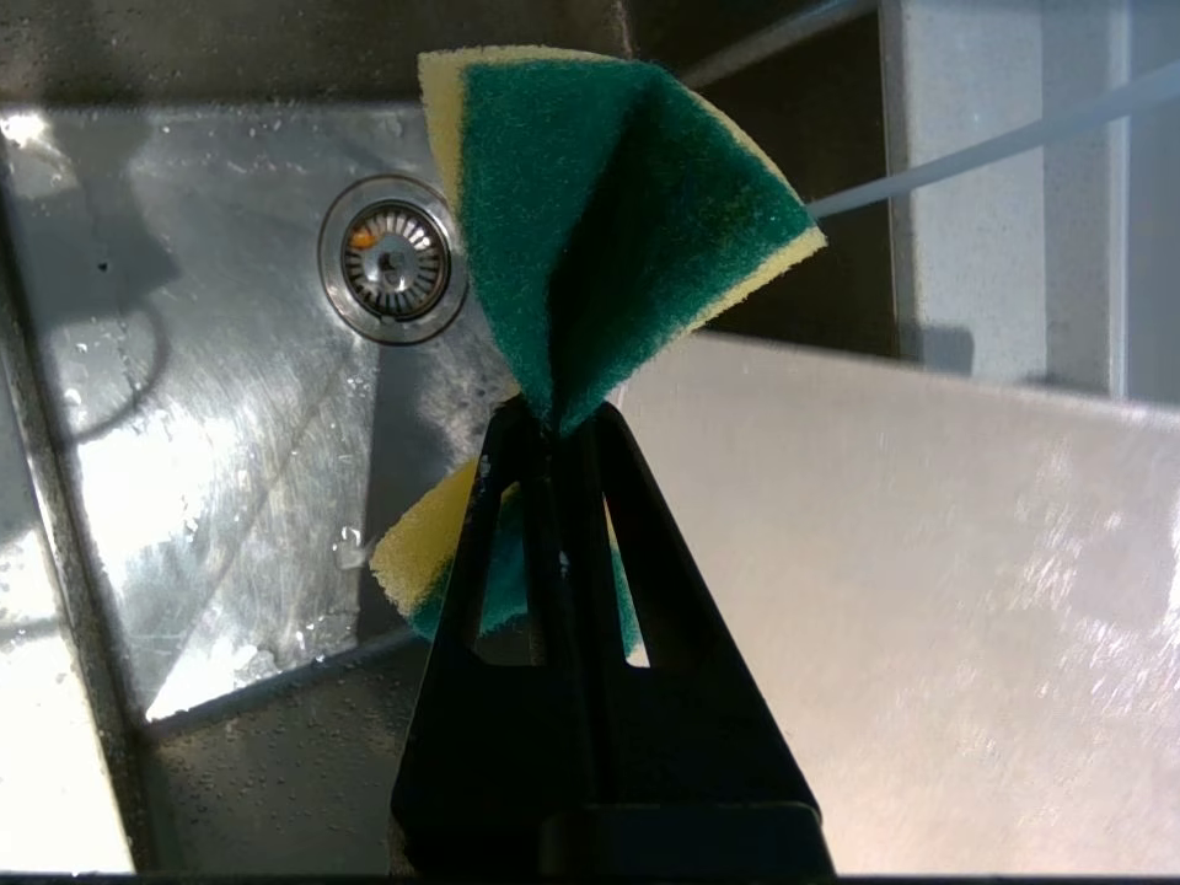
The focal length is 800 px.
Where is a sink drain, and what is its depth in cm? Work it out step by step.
Location: (392, 262)
Opposite edges: (365, 179), (416, 341)
Apparent size = √((416 − 365)² + (341 − 179)²) = 170 px
Actual size ≈ 10.9 cm
Distance from the camera = focal length × actual size ÷ apparent size = 800 × 10.9 ÷ 170 = 51.3 cm
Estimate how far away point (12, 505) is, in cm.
25.7
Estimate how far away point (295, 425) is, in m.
0.506
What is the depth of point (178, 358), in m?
0.468
